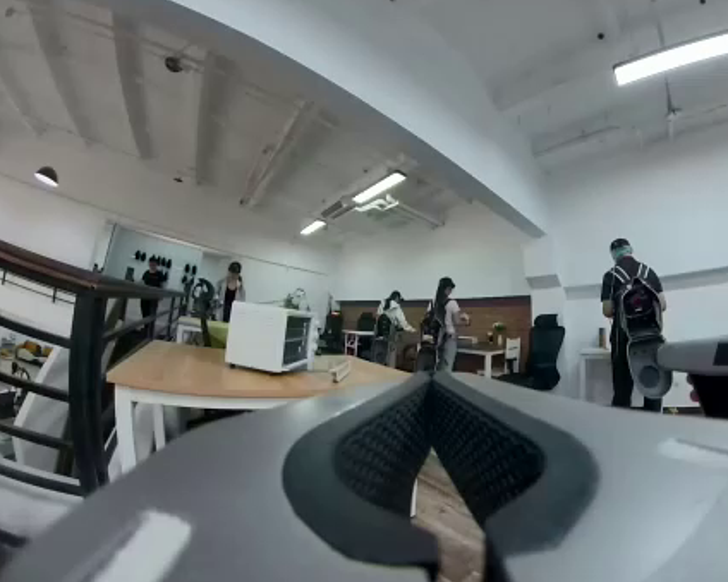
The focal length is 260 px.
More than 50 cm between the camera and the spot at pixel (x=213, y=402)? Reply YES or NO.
YES.
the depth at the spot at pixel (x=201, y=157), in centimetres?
Close to 444.1 cm.
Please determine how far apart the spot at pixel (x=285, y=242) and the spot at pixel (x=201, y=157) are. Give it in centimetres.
Best guess: 277.6 cm.
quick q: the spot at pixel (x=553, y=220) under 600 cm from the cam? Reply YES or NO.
YES.
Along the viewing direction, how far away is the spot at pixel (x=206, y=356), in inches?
The depth is 47.7 in.
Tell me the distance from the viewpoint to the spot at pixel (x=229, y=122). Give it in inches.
The spot at pixel (x=229, y=122) sits about 137.6 in away.
